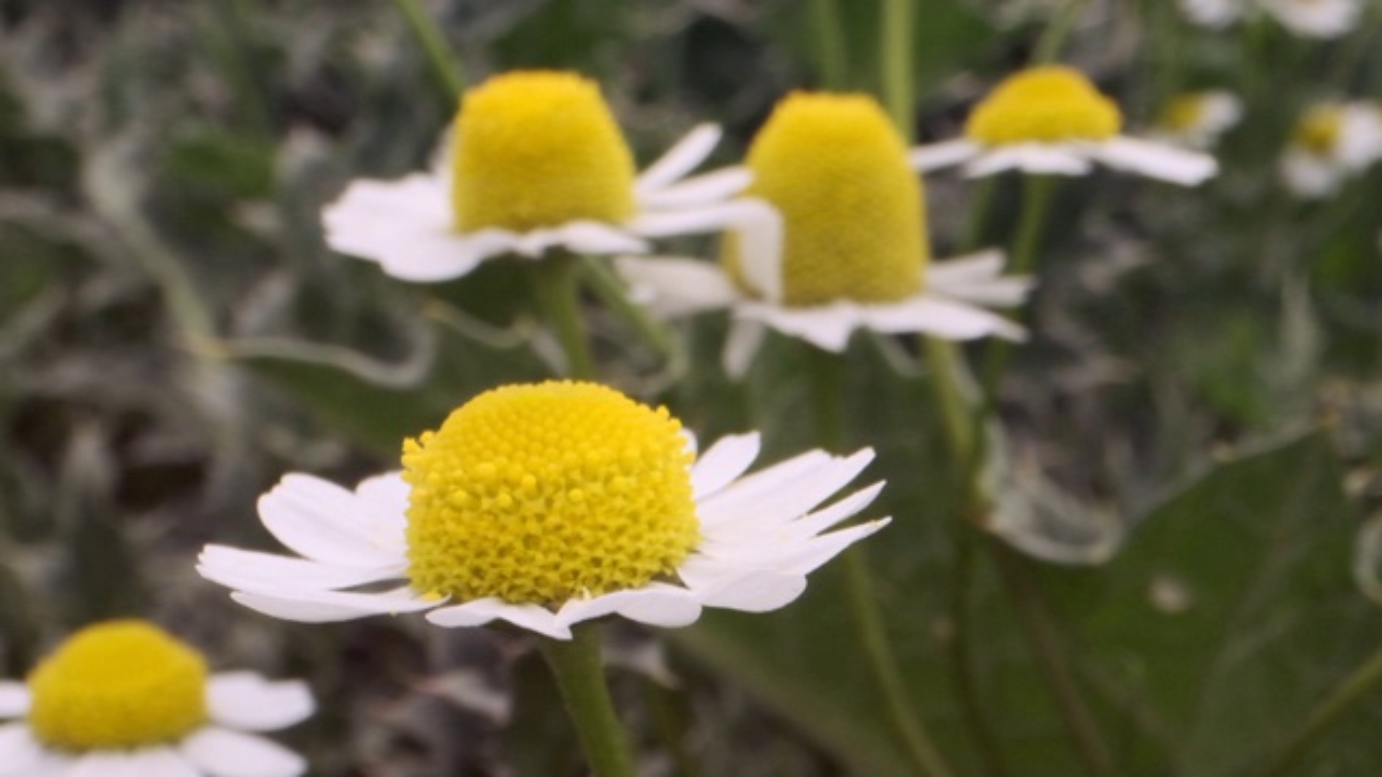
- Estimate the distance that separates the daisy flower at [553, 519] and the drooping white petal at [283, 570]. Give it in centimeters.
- 0.9 centimeters
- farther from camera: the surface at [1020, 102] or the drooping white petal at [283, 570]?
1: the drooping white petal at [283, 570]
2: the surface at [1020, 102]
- 2
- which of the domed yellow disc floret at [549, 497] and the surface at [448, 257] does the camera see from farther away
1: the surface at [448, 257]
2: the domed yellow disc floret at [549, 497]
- 1
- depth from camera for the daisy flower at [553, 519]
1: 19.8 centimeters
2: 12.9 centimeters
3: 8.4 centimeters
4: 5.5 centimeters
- 3
